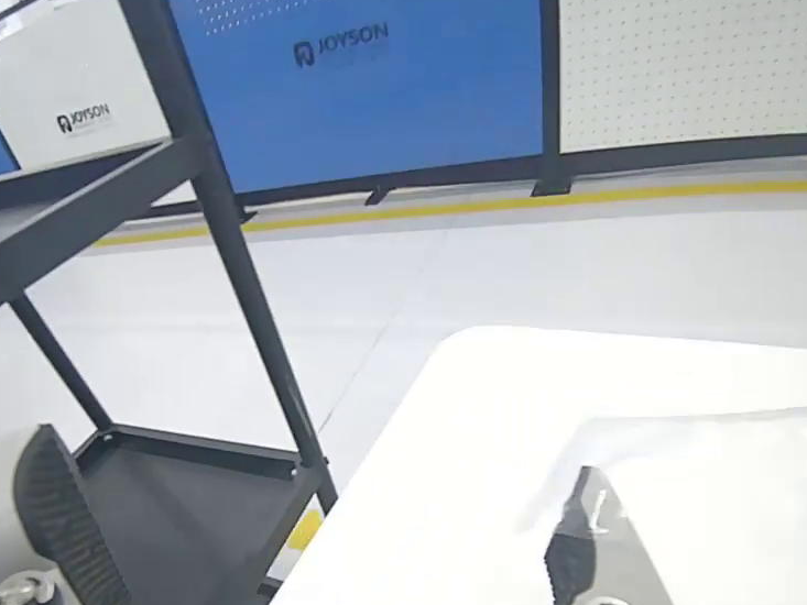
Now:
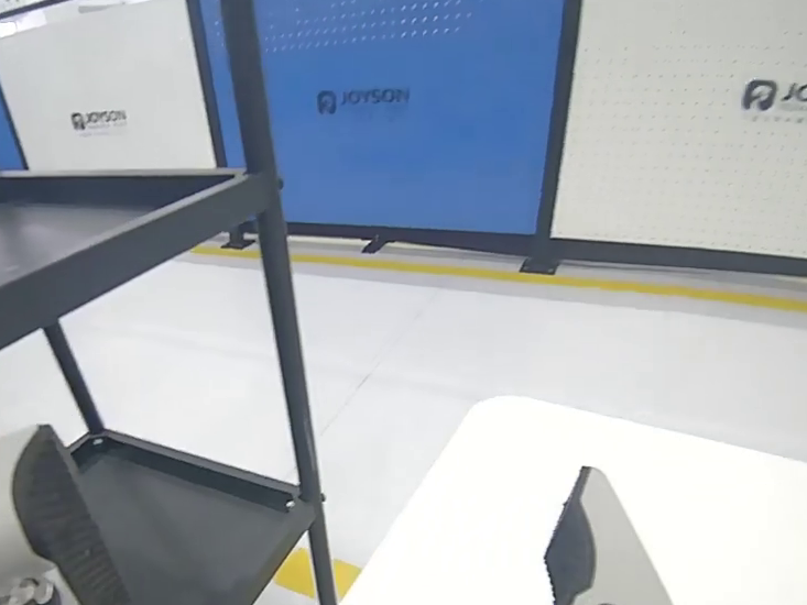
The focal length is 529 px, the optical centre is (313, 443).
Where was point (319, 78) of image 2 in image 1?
[294, 30]
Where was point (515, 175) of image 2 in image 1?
[514, 93]
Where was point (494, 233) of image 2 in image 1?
[500, 160]
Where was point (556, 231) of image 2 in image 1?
[565, 146]
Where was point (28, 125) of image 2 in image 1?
[18, 137]
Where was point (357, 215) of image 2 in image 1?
[356, 167]
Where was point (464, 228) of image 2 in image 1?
[468, 160]
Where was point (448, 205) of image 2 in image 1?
[448, 138]
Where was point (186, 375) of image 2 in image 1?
[204, 359]
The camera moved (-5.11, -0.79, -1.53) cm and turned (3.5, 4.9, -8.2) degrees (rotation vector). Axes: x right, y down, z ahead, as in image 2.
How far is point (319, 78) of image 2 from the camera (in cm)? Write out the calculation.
Same point in image 1: (294, 30)
Lens distortion: too large to triangulate
Depth by eye ≈ 205.0 cm
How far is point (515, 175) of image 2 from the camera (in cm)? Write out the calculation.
Same point in image 1: (514, 93)
Lens distortion: too large to triangulate
Depth by eye ≈ 193.6 cm
